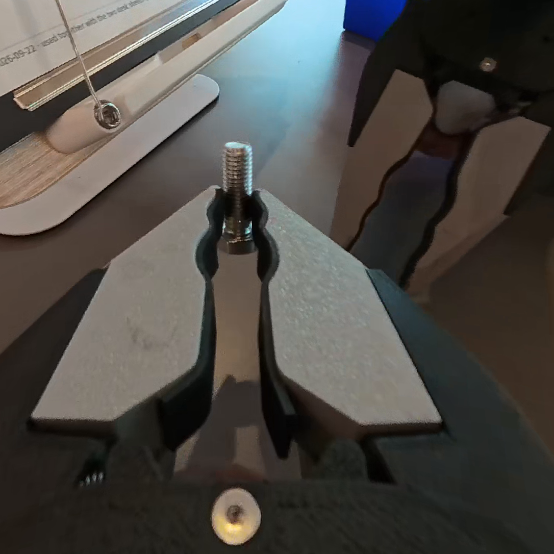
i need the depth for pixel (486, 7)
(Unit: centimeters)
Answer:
17.2 cm
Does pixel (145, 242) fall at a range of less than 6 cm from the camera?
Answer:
nope
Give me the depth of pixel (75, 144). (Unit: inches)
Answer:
6.1 in
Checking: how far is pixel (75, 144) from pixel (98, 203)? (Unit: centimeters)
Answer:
9.9 cm
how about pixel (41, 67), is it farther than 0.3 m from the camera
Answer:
nope
